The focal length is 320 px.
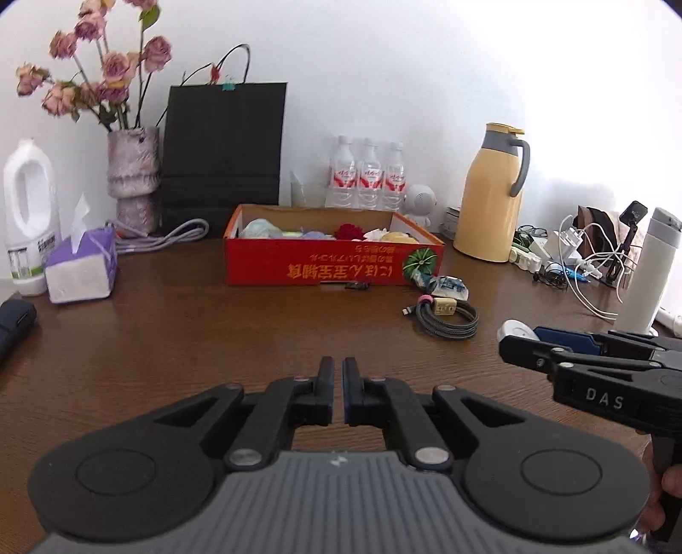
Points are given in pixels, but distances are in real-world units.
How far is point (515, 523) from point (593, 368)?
0.123 meters

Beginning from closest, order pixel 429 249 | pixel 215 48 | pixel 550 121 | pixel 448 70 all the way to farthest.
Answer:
1. pixel 429 249
2. pixel 215 48
3. pixel 448 70
4. pixel 550 121

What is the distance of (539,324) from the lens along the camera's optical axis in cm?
41.8

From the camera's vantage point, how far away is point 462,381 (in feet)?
0.966

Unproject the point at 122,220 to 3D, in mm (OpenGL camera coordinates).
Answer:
(-479, 143, -573)

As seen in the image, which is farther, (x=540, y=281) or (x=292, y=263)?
(x=540, y=281)

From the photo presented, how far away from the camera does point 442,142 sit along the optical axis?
75.2 centimetres

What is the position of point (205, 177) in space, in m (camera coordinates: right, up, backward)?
(-0.271, 0.218, -0.579)

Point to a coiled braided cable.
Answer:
(448,320)

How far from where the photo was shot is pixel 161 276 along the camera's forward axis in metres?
0.436

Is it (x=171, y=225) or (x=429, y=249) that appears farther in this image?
(x=171, y=225)

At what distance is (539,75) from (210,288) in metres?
1.086

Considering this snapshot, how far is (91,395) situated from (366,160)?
692 mm

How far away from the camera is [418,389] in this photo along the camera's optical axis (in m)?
0.281

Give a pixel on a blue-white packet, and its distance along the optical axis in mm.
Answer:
[446, 286], 465 mm

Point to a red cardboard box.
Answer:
[316,264]

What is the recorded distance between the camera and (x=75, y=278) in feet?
1.042

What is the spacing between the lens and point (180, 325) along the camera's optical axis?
0.331 metres

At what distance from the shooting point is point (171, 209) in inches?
23.08

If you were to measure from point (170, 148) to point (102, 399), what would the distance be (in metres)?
0.515
